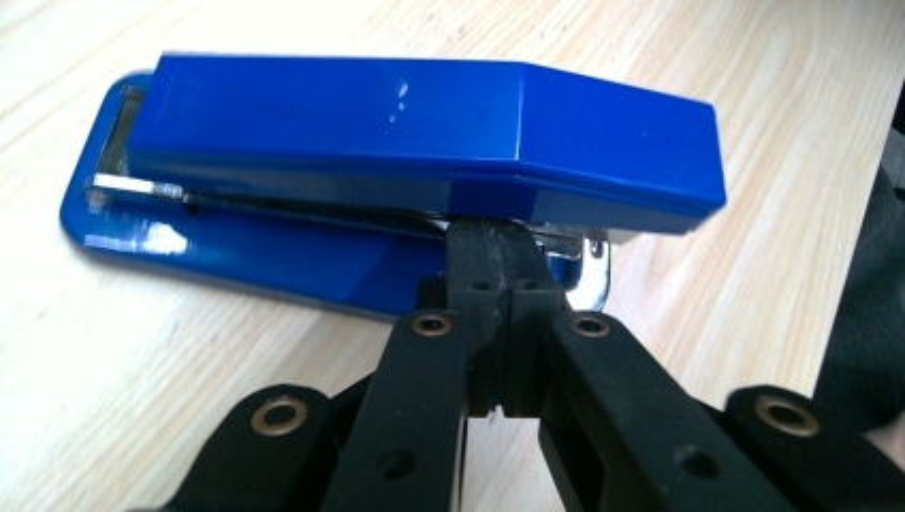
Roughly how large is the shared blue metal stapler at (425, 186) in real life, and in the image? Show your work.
Actual span ≈ 14.6 cm
Edge pixels: (74, 177), (725, 195)
Span in pixels = √((725 - 74)² + (195 - 177)²) = 651 px
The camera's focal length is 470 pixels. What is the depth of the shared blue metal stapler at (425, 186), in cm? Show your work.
Distance from the camera = focal length · actual span / span in pixels = 470 · 14.6 / 651 = 10.5 cm
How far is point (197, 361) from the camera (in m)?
0.11
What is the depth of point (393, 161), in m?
0.10
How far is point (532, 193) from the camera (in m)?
0.09
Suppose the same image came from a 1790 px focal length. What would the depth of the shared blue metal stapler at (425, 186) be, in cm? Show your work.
Distance from the camera = focal length · actual span / span in pixels = 1790 · 14.6 / 651 = 40.1 cm
